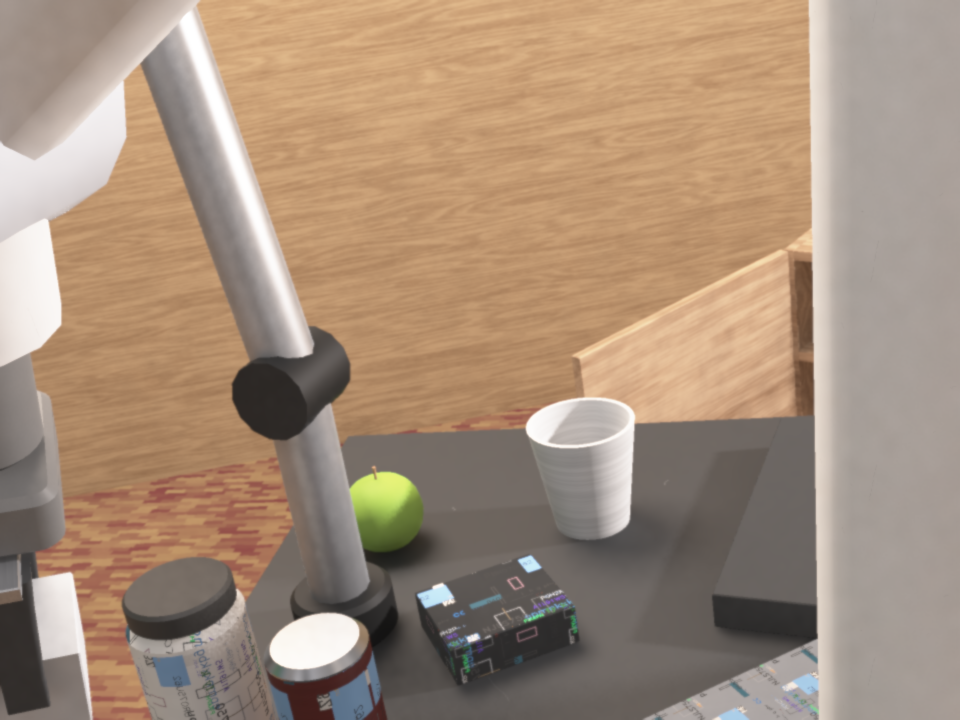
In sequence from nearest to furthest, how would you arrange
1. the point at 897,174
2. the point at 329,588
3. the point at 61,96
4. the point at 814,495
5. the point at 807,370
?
the point at 897,174
the point at 61,96
the point at 329,588
the point at 814,495
the point at 807,370

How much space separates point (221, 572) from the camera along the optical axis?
656 millimetres

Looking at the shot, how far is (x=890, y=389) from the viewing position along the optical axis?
1.031ft

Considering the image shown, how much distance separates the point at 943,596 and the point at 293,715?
1.185 feet

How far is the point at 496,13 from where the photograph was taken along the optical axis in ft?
8.981

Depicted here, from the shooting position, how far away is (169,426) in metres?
3.001

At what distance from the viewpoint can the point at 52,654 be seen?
1.532 feet

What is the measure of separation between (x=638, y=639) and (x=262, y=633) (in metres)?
0.264

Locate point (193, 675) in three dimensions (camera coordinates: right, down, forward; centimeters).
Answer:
(-14.9, 16.4, 63.6)

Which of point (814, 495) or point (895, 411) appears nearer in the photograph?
point (895, 411)

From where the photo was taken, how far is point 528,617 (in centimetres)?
78.0

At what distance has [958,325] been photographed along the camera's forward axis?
0.300 m

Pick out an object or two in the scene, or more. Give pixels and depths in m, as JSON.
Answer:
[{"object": "box", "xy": [496, 618], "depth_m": 0.784}, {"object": "jar", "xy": [195, 644], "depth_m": 0.631}]

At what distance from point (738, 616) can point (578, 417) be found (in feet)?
0.712

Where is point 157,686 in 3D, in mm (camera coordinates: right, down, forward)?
(-169, 171, 641)

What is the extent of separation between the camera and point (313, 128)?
2.778 metres

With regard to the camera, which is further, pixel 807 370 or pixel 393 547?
pixel 807 370

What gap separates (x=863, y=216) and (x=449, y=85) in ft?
8.383
